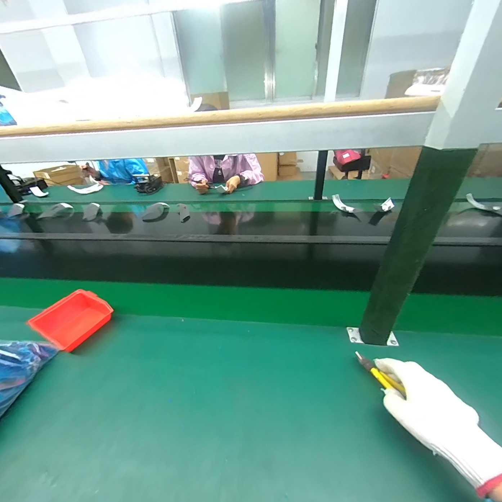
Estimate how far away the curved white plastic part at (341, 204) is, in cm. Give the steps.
Endpoints: (332, 195), (353, 213)
Actual size ≈ 14.4 cm
Apparent size = √((353 - 332)² + (213 - 195)²) = 28 px
Focal length ≈ 220 px
Depth = focal length · actual size / apparent size = 220 · 14.4 / 28 = 113.1 cm
